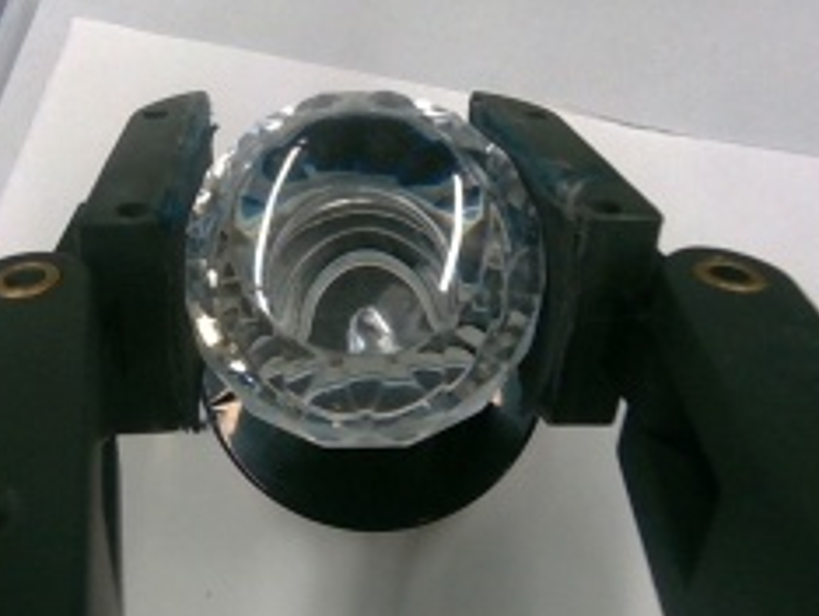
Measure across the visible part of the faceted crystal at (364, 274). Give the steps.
Physical size ~ 4.4 cm
Edge pixels: (364, 96), (364, 446)
Apparent size = 446 - 96 = 350 px
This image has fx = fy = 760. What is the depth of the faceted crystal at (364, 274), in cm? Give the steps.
Depth = focal length * physical size / apparent size = 760 * 4.4 / 350 = 9.6 cm
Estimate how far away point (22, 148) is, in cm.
14.8
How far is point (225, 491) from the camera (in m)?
0.123
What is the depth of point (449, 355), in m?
0.089
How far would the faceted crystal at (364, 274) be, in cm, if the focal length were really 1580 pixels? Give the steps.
Depth = focal length * physical size / apparent size = 1580 * 4.4 / 350 = 19.9 cm
